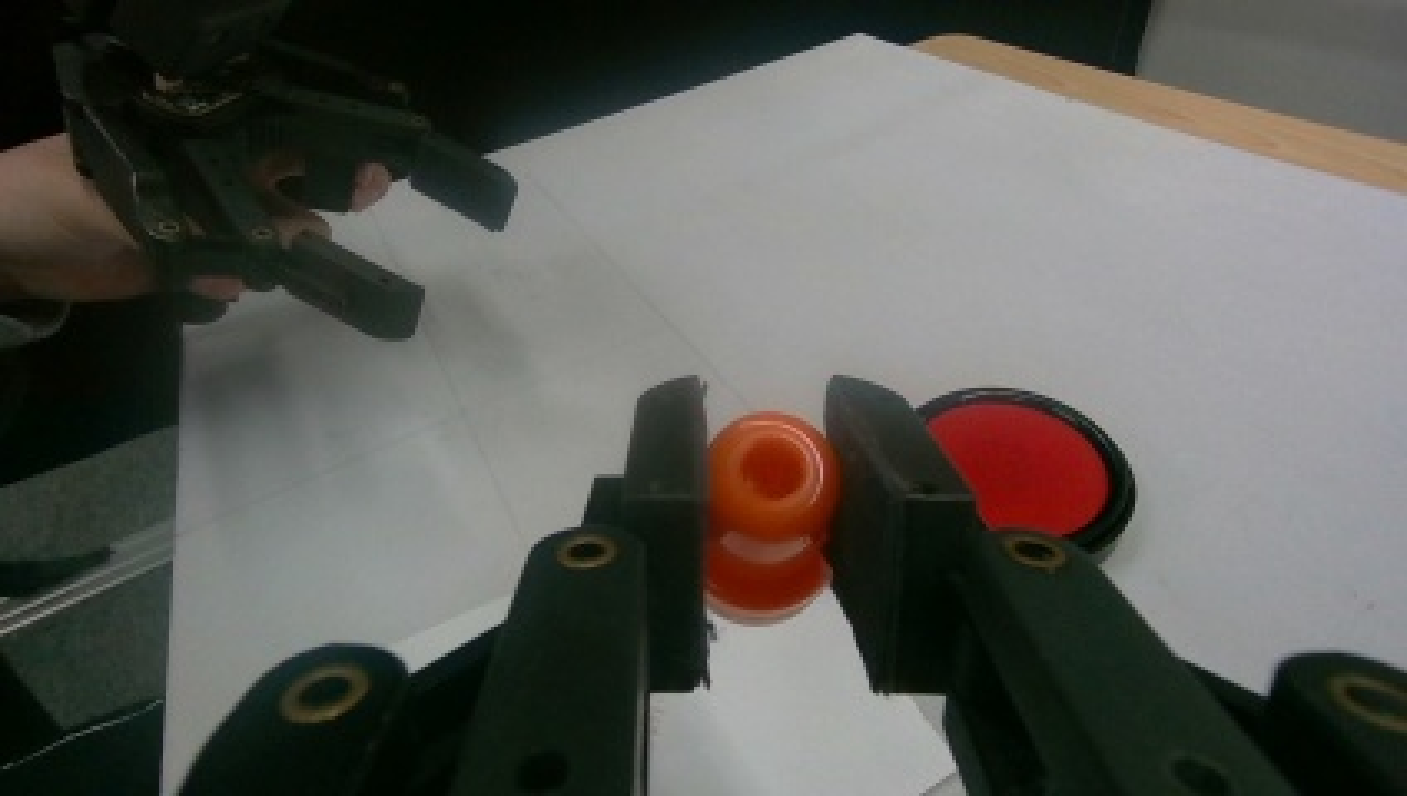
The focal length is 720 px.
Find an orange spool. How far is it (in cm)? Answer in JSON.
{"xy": [774, 472], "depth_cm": 9.4}
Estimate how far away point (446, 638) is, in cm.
20.9
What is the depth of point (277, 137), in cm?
25.4
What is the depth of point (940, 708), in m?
0.177
